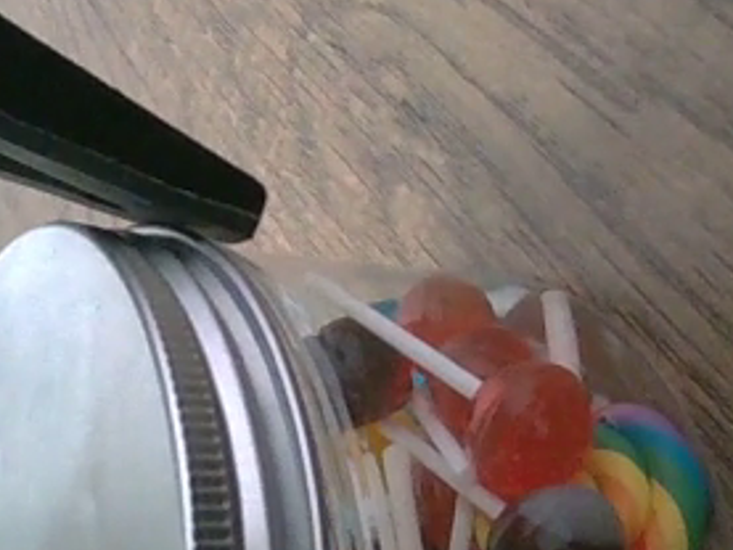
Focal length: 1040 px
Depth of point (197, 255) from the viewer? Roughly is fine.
About 4 in.
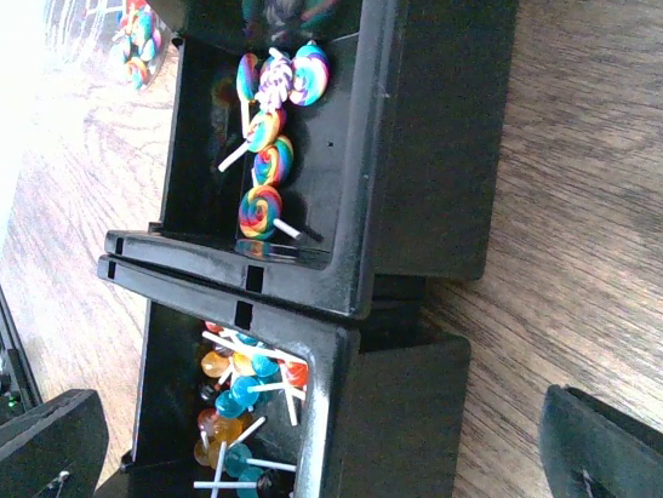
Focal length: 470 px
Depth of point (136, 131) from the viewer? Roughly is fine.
About 15 in.
